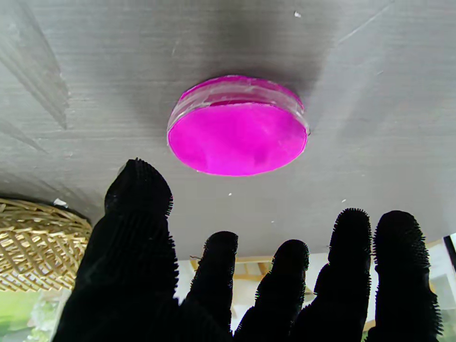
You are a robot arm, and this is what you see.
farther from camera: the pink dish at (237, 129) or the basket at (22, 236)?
The basket
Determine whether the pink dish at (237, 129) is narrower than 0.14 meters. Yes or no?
Yes
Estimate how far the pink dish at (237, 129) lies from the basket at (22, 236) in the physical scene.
Around 24.6 centimeters
